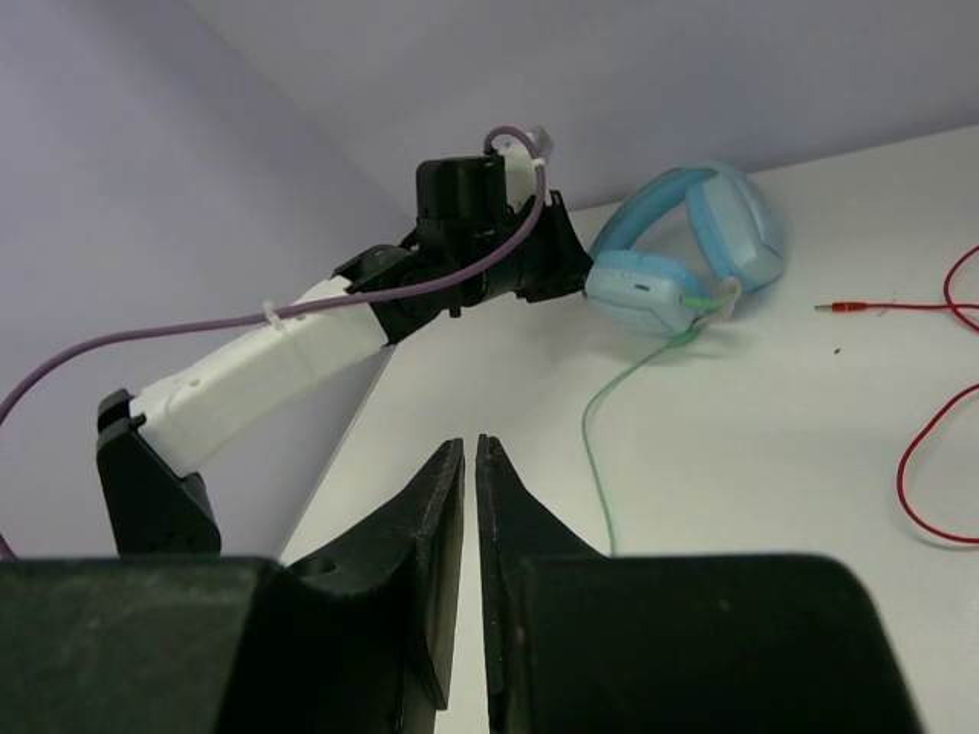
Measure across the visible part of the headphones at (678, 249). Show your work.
Actual span ≈ 17.3 cm
Edges: (590, 300), (764, 201)
Apparent span = √((764 − 590)² + (300 − 201)²) = 200 px
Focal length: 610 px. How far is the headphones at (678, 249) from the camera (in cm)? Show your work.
Distance from the camera = focal length × actual span / apparent span = 610 × 17.3 / 200 = 52.8 cm
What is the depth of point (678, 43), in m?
0.558
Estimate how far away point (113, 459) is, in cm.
38.7
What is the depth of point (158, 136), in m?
0.757
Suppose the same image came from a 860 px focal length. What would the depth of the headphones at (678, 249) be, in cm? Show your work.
Distance from the camera = focal length × actual span / apparent span = 860 × 17.3 / 200 = 74.4 cm
